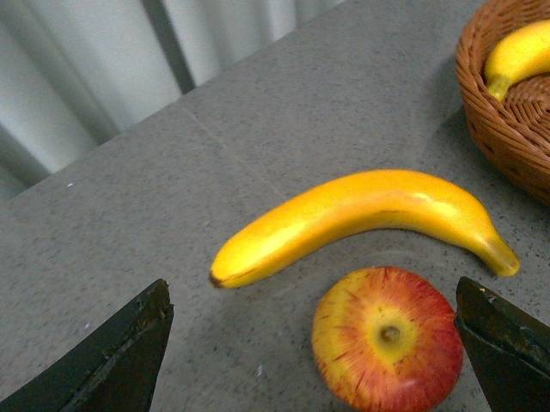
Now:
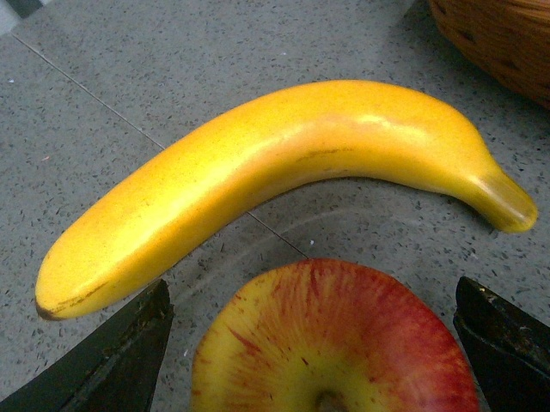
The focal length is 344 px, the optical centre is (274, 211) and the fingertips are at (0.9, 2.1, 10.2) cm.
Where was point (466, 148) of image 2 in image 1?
[477, 221]
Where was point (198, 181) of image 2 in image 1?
[315, 218]
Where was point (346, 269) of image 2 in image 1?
[403, 271]
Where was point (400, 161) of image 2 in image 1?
[436, 223]
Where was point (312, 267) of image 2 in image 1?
[385, 268]
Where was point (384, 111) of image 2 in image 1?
[429, 191]
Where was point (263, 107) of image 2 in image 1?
[356, 180]
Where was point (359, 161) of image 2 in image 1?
[410, 220]
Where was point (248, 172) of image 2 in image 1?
[345, 217]
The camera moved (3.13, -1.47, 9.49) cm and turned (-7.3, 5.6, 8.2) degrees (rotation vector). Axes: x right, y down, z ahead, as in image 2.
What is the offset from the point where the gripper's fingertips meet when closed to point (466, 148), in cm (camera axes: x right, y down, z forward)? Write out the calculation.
Same point in image 1: (477, 221)
Lens distortion: small
With the camera's turn undone = (477, 221) rotated by (7.3, -5.6, -8.2) degrees = (432, 152)
Disparity in x = 432 - 466 = -34 px
Pixels from centre = 432 - 274 = 158 px
Depth = (focal length * move right - pixels from centre * move ahead) / disparity = (344 * 3.13 - 158 * 9.49) / (-34) = (1076.72 - 1499.42) / (-34) = -422.7 / (-34) = 12.4 cm
Right of the camera = (x - centre x) * depth / focal length = (466 - 274) * 12.4 / 344 = 6.9 cm
Down from the camera = (y - centre y) * depth / focal length = (148 - 211) * 12.4 / 344 = -2.3 cm
Offset = (right, down, depth) - fingertips = (6.9, -2.3, 12.4) - (0.9, 2.1, 10.2) = (6.0, -4.4, 2.2) cm
If I closed now, would that point be between the fingertips? no
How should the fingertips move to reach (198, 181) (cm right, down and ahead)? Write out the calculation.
Same point in image 1: (315, 218)
Lens distortion: small
With the camera's turn undone = (315, 218) rotated by (7.3, -5.6, -8.2) degrees = (279, 171)
Disparity in x = 279 - 198 = 81 px
Pixels from centre = 279 - 274 = 5 px
Depth = (focal length * move right - pixels from centre * move ahead) / disparity = (344 * 3.13 - 5 * 9.49) / 81 = (1076.72 - 47.45) / 81 = 1029.27 / 81 = 12.7 cm
Right of the camera = (x - centre x) * depth / focal length = (198 - 274) * 12.7 / 344 = -2.8 cm
Down from the camera = (y - centre y) * depth / focal length = (181 - 211) * 12.7 / 344 = -1.1 cm
Offset = (right, down, depth) - fingertips = (-2.8, -1.1, 12.7) - (0.9, 2.1, 10.2) = (-3.7, -3.2, 2.5) cm
If I closed now, would that point be between the fingertips? no
